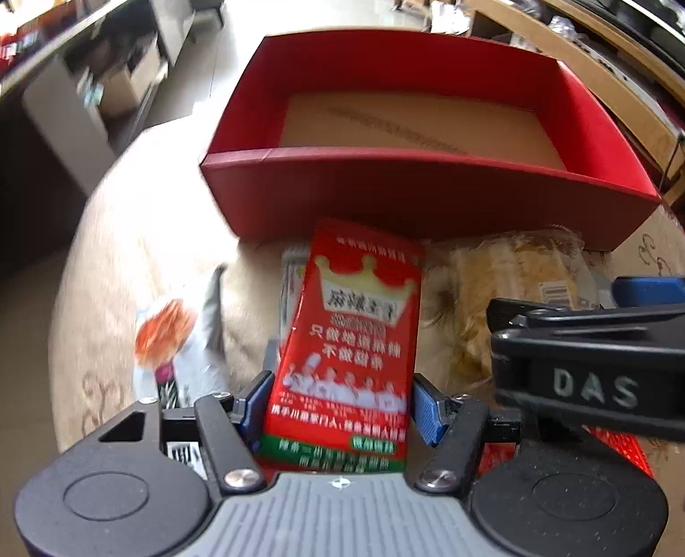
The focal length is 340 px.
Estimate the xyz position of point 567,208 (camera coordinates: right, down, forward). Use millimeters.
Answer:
(130, -43, 160)

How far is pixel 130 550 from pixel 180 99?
1.031 m

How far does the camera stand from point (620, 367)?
0.054 m

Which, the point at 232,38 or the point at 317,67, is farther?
the point at 232,38

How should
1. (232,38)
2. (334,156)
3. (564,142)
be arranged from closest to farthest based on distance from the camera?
(334,156)
(564,142)
(232,38)

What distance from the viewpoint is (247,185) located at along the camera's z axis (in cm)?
15.5

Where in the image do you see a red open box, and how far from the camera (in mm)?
(426, 200), 165 mm

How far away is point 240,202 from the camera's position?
0.544 ft

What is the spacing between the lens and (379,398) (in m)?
0.127

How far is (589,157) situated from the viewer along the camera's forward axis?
20.2cm

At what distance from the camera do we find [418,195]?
0.161 m

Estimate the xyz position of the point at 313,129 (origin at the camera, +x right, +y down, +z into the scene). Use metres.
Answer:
(-0.023, -0.119, 0.247)

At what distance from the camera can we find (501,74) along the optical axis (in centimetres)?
24.2

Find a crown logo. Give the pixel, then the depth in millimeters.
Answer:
[364, 295], 150 millimeters

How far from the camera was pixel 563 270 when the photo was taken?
15.0 centimetres

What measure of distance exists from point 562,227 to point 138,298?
271 mm

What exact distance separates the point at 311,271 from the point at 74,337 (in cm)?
17.6

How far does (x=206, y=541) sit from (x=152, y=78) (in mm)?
909

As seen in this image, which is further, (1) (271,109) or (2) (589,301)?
(1) (271,109)
